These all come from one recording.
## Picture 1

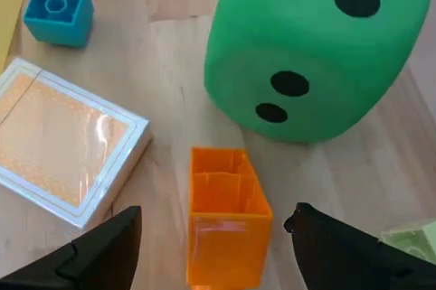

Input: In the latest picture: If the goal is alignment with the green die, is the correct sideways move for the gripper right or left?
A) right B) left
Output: A)
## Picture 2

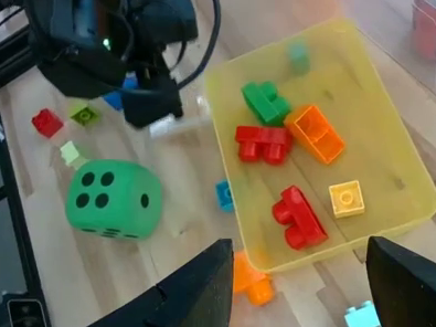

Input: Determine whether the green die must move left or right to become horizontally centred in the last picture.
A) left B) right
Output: B)
